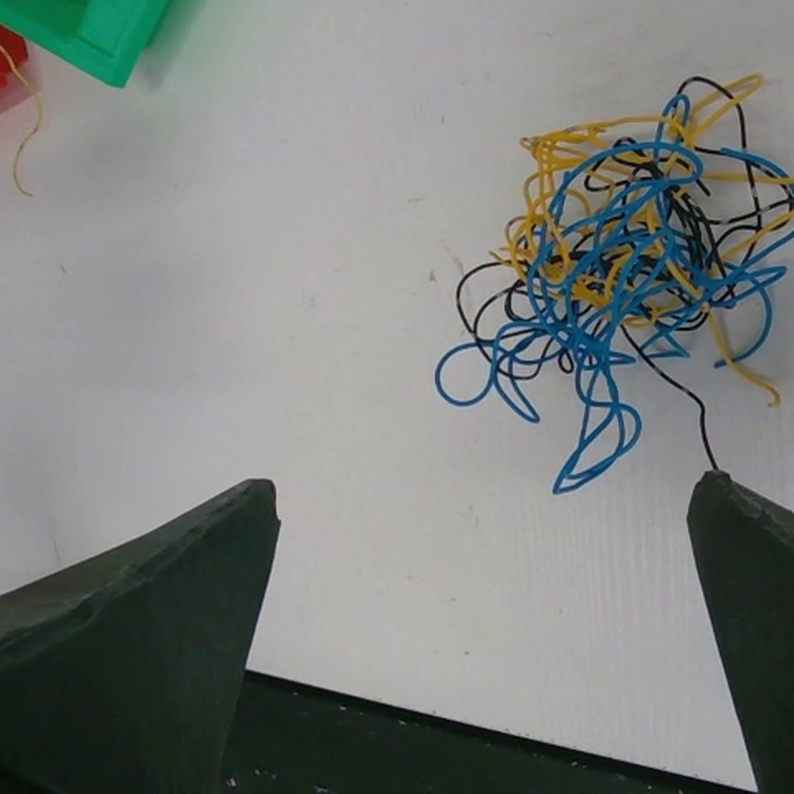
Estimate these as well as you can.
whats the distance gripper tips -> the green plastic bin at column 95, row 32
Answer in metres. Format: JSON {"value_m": 0.357}
